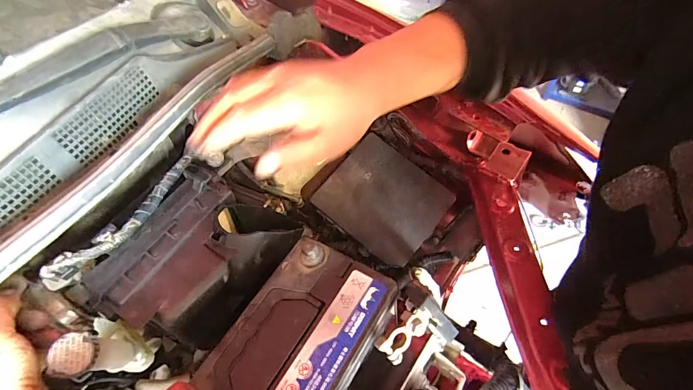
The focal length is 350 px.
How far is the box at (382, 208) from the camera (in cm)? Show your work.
Opposite edges: (341, 162), (430, 236)
Actual size ≈ 17.9 cm
Apparent size = √((430 - 341)² + (236 - 162)²) = 116 px
Depth = focal length × actual size / apparent size = 350 × 17.9 / 116 = 54.0 cm
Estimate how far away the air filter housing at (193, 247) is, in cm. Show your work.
Opposite edges: (213, 170), (101, 311)
Actual size ≈ 20.6 cm
Apparent size = √((213 - 101)² + (311 - 170)²) = 180 px
Depth = focal length × actual size / apparent size = 350 × 20.6 / 180 = 40.1 cm
